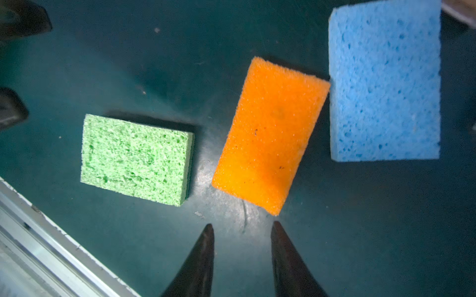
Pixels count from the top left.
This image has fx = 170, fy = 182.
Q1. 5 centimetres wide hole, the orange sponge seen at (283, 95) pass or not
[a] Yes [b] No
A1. [b]

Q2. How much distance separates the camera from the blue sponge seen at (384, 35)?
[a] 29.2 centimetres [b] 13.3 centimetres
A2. [b]

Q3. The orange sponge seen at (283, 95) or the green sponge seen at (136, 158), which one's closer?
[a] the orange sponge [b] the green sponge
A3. [a]

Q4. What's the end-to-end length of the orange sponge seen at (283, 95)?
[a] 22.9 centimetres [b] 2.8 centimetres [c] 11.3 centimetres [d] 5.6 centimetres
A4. [c]

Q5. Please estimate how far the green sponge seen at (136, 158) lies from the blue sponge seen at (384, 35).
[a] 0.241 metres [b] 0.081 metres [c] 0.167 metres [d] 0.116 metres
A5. [a]

